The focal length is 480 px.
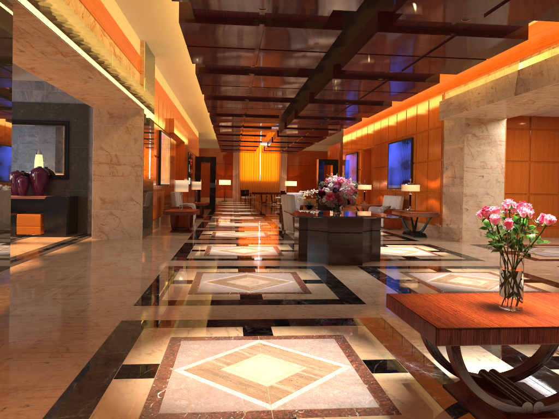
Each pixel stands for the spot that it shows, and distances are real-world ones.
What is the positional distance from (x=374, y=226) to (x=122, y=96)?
16.3 ft

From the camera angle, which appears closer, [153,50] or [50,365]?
[50,365]

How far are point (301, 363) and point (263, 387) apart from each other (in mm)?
461

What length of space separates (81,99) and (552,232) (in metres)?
11.2

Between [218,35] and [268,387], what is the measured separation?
524 centimetres

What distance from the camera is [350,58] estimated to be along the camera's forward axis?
801 centimetres

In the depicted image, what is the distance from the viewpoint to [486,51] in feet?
24.1

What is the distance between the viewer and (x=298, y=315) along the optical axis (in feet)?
14.5

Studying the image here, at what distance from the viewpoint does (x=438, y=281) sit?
615 cm

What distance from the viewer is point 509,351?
3.52 meters

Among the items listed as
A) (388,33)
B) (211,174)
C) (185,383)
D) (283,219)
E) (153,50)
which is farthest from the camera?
(211,174)

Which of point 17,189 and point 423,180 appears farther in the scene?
point 423,180

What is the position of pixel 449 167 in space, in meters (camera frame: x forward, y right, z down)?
(11.29, 3.96, -0.54)

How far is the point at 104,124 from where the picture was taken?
398 inches

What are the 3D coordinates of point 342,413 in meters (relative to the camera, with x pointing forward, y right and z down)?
(2.51, 0.32, 1.16)

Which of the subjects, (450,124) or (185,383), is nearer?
(185,383)

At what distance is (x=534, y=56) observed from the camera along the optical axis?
814 cm

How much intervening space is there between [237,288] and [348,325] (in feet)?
5.82

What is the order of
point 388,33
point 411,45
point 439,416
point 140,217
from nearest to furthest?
1. point 439,416
2. point 388,33
3. point 411,45
4. point 140,217

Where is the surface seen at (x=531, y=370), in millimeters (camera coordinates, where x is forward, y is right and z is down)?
(2823, 1474, 1055)

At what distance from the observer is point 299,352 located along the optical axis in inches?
135

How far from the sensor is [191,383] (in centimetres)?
286

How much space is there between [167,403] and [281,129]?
16768 millimetres
